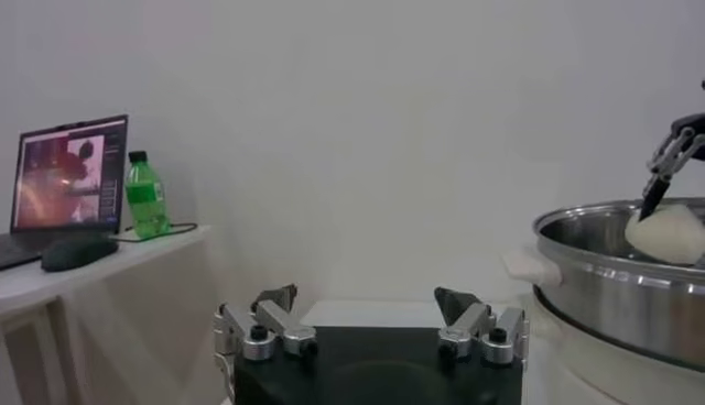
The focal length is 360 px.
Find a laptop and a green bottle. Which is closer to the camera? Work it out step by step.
Laptop: at (68, 174), depth ≈ 82.1 cm
Green bottle: at (144, 196), depth ≈ 69.0 cm
Compare the depths: 69.0 < 82.1
Closer: green bottle
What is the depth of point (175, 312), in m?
1.008
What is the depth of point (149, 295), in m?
1.026
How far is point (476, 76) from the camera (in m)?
0.658
